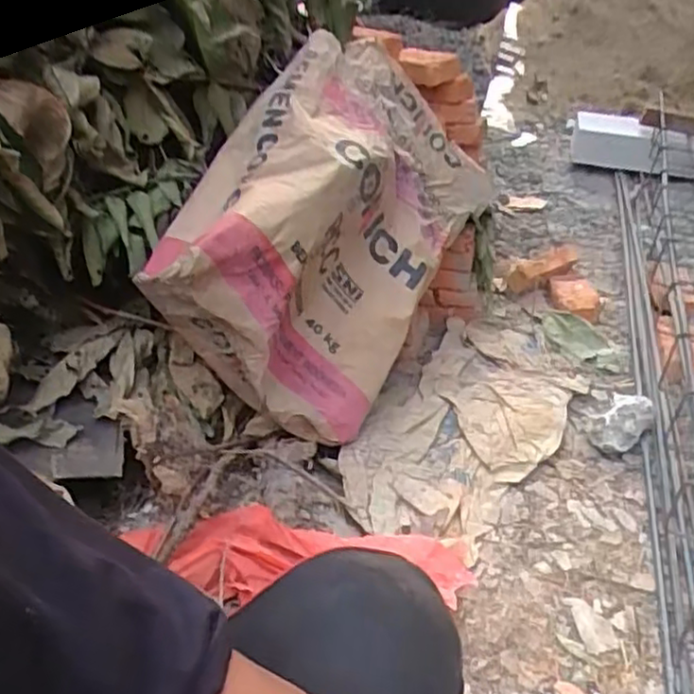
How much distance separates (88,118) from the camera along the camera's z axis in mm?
943

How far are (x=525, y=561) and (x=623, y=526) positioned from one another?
0.168 metres

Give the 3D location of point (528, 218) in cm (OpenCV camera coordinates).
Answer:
(50.7, -35.8, 199.8)

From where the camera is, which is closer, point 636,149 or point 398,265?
point 398,265

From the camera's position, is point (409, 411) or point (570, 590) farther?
point (409, 411)

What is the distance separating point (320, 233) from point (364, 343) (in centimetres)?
19.0

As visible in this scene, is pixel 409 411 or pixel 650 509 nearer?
pixel 650 509

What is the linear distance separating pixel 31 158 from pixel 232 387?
1.290 feet

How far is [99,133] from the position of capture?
3.125 feet

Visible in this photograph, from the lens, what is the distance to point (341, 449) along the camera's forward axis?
1031 millimetres

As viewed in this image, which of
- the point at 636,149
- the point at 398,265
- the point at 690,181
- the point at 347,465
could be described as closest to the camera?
the point at 347,465

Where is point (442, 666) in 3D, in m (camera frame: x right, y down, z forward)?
(0.050, 0.167, 0.374)

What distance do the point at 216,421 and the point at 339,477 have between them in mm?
205

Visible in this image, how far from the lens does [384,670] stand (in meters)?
0.359

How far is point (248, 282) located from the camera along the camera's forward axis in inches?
35.89

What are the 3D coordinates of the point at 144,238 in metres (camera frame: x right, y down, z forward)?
(-0.290, -0.155, 1.021)

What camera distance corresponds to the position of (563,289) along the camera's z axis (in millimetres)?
1496

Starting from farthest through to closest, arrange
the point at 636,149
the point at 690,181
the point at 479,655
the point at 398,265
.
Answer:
the point at 636,149 → the point at 690,181 → the point at 398,265 → the point at 479,655

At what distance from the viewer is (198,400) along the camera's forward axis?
1.064m

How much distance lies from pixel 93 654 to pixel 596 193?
7.027 ft

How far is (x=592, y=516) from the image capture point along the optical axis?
1000mm

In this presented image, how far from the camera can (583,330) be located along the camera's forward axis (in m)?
1.455

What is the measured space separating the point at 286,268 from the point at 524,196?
4.900 ft
